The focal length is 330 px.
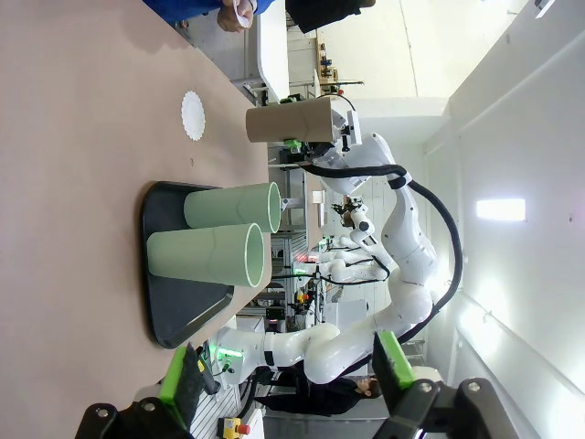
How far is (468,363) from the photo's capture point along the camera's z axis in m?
3.42

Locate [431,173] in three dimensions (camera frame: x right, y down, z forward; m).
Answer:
(2.205, -0.789, 4.824)

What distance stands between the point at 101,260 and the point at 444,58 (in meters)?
4.67

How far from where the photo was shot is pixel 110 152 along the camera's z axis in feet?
1.22

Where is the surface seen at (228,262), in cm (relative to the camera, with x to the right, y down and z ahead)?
(-7.7, 4.7, 40.6)

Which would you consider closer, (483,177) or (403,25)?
(483,177)

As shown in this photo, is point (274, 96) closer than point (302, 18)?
Yes

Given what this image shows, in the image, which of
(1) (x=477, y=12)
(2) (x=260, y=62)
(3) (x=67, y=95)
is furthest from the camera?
(1) (x=477, y=12)

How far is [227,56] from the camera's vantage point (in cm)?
243.4

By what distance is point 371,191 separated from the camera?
5.19m

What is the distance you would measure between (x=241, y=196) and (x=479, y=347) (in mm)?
3690

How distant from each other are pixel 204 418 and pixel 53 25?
1018 millimetres

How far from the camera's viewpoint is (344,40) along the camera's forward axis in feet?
13.54

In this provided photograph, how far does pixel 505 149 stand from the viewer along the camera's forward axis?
274.1cm

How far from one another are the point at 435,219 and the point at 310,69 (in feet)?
9.35

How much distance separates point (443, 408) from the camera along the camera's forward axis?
3.45 inches

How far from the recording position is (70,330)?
292 mm

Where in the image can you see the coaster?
(193, 115)
